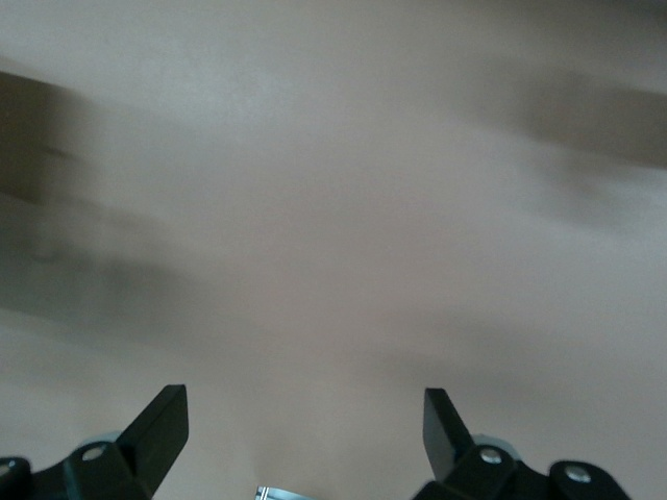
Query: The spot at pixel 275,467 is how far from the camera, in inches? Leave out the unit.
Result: 26.6
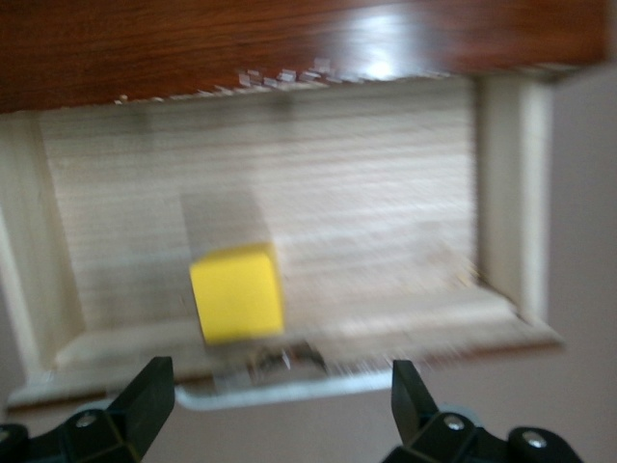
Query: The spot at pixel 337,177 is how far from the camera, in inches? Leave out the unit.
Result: 10.3
